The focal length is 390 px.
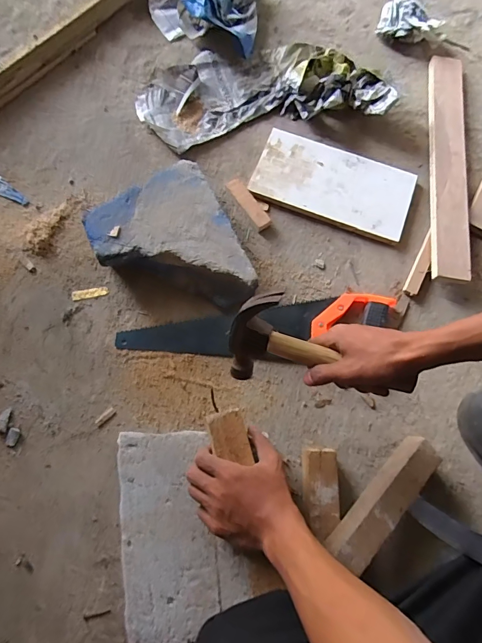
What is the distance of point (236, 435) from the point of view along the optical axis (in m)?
0.474

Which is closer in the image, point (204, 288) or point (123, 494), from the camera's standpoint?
point (123, 494)

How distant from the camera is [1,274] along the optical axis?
25.10 inches

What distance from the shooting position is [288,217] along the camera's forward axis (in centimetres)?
67.8

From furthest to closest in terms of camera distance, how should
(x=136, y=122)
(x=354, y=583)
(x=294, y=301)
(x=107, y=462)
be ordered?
(x=136, y=122)
(x=294, y=301)
(x=107, y=462)
(x=354, y=583)

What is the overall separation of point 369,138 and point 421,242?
0.223 m

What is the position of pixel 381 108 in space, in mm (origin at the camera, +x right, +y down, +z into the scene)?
(244, -369, 674)

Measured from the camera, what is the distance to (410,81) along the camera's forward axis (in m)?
0.749

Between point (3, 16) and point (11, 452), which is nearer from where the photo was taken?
point (11, 452)

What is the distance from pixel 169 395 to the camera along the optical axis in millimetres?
599

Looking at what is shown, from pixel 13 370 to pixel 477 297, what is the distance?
75.8 centimetres

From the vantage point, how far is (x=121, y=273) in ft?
2.081

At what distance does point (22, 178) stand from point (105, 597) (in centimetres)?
67.5

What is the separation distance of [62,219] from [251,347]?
0.425 meters

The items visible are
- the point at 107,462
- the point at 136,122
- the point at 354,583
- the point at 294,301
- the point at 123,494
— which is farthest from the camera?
the point at 136,122

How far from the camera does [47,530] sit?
549mm

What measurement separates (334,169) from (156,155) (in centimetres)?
31.8

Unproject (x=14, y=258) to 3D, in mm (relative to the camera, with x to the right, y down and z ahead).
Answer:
(-375, -105, 643)

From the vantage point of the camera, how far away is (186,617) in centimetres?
46.4

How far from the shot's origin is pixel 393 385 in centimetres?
42.5

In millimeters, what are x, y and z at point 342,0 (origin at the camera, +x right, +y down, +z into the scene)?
(207, -656, 795)

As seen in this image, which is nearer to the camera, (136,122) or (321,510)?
(321,510)

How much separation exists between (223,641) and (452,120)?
0.845 m
